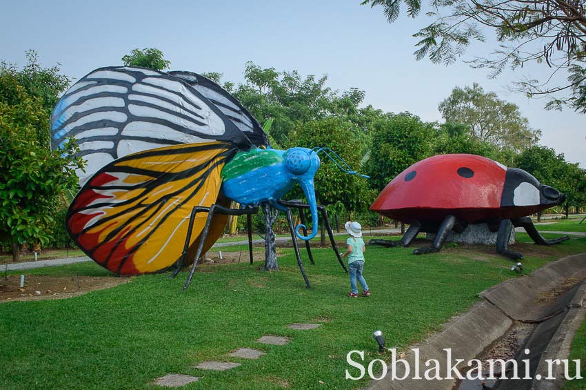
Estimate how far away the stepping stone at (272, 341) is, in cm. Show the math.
Edge pixels: (258, 339), (287, 342)
True size ≈ 34.0 cm
Size in pixels = sqrt((287 - 258)^2 + (342 - 339)^2) = 29 px
Focal length ≈ 500 px
Depth = focal length * true size / size in pixels = 500 * 34.0 / 29 = 586.2 cm
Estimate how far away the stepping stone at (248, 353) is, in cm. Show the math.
Edge pixels: (230, 353), (262, 355)
True size ≈ 33.4 cm
Size in pixels = sqrt((262 - 230)^2 + (355 - 353)^2) = 32 px
Depth = focal length * true size / size in pixels = 500 * 33.4 / 32 = 521.9 cm
